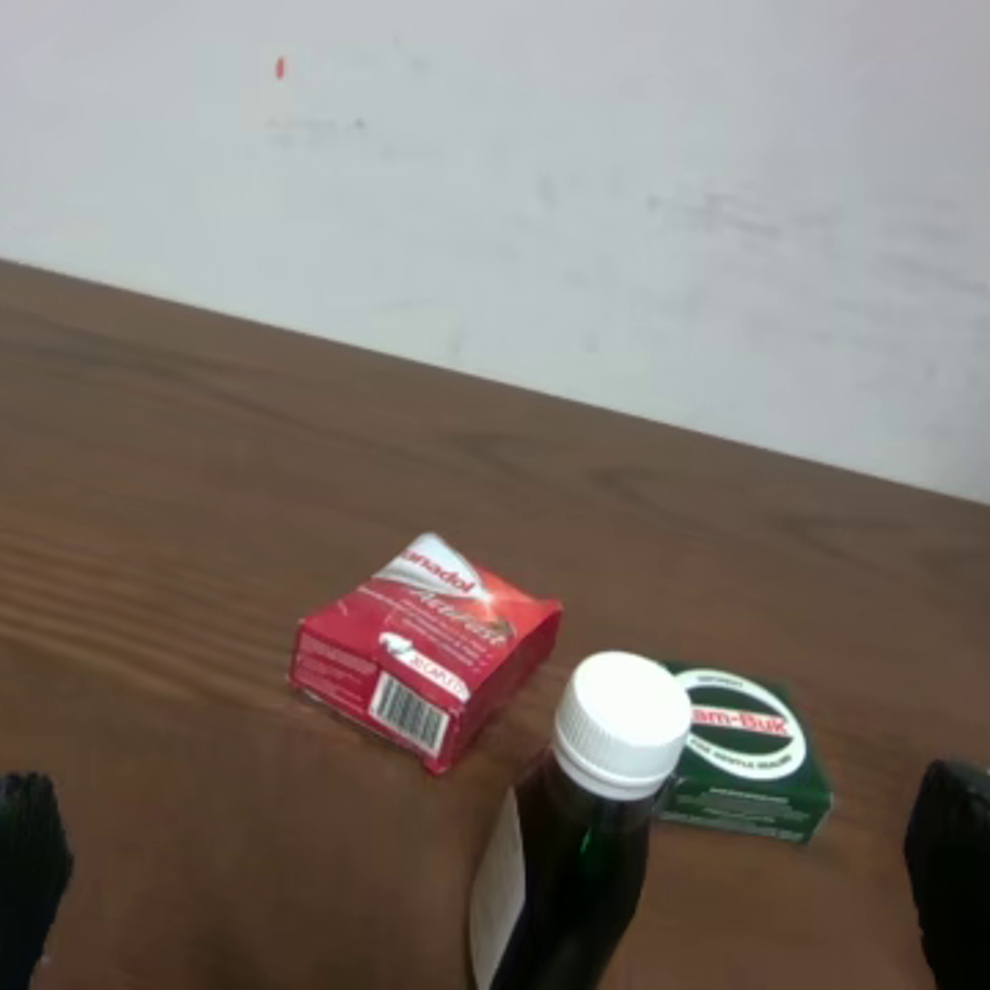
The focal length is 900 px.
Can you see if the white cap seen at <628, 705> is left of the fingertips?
No.
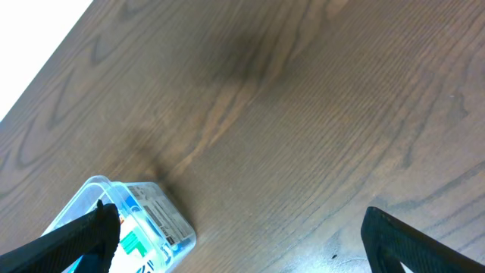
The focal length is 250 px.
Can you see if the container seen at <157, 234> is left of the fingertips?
Yes.
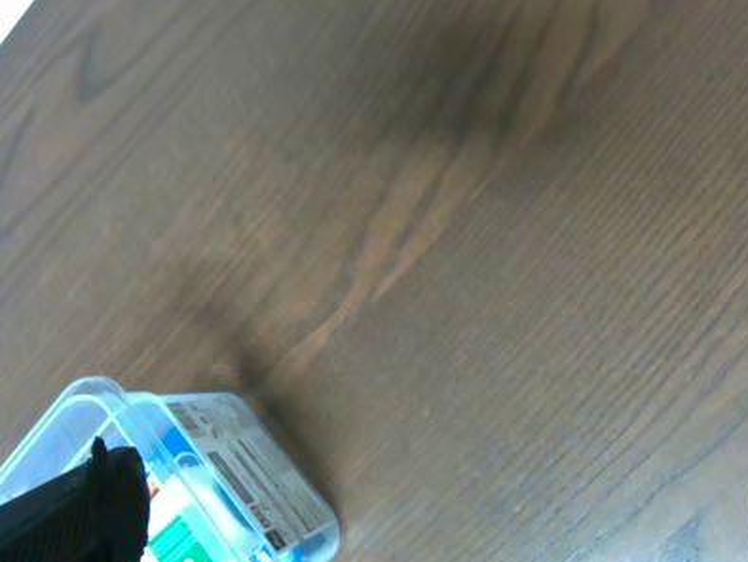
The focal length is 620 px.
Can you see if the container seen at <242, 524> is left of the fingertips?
Yes.
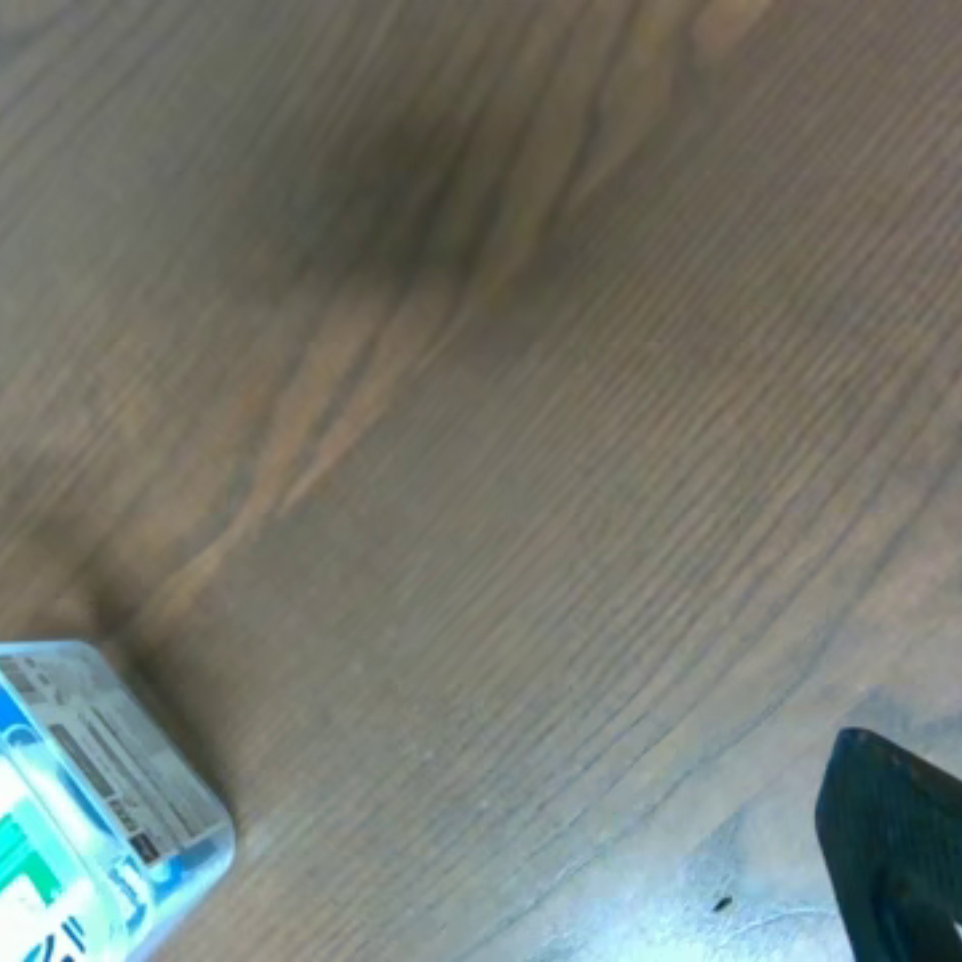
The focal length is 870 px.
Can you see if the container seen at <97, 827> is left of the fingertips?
Yes.
